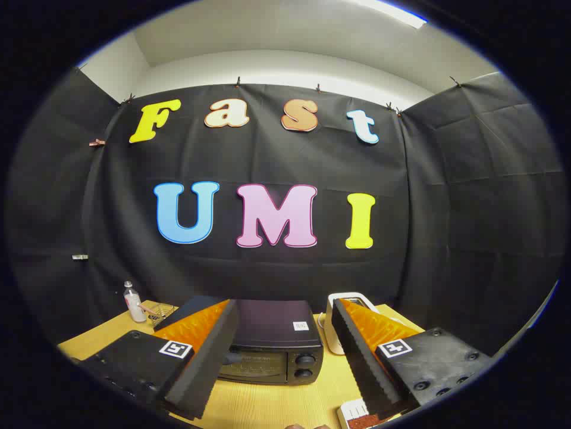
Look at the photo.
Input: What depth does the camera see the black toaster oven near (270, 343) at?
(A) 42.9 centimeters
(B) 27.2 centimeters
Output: B
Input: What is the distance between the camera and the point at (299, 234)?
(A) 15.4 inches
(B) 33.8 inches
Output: B
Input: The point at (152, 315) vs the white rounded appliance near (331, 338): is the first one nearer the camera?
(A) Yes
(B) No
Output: B
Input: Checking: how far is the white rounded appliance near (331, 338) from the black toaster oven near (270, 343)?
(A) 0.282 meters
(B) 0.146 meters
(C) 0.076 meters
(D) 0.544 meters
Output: A
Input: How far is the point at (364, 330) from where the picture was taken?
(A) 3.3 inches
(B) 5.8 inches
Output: A
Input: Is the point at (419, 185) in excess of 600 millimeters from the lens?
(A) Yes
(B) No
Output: A
